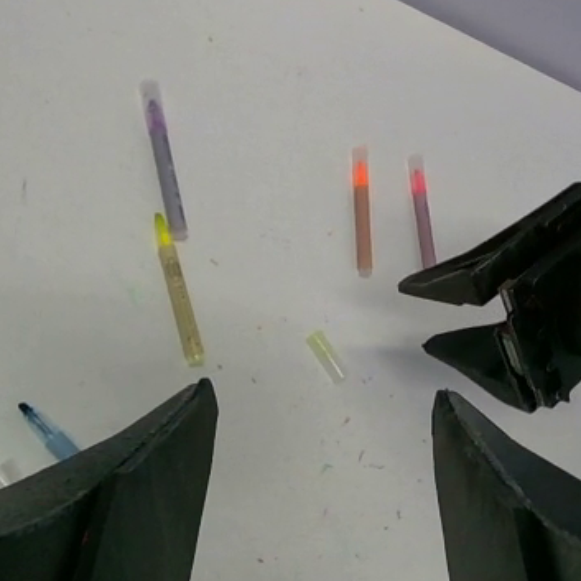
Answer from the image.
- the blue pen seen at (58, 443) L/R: left
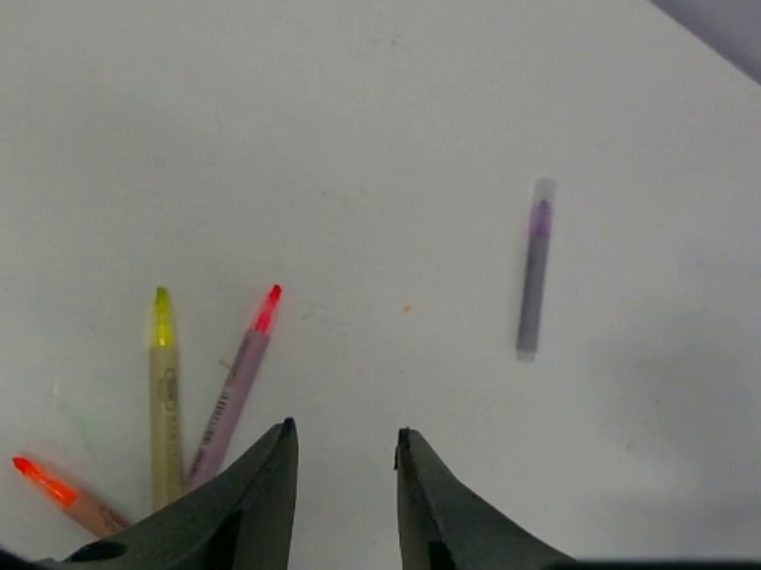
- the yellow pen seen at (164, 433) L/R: left
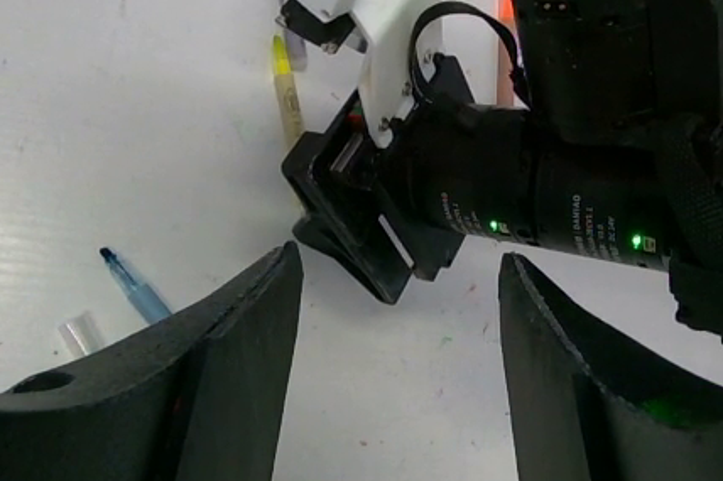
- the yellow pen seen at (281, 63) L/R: left
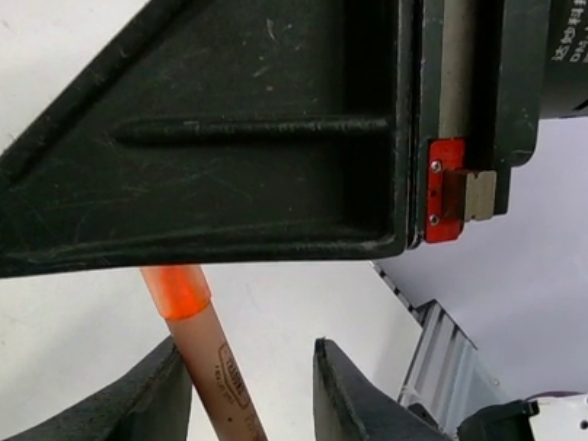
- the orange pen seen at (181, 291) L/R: left
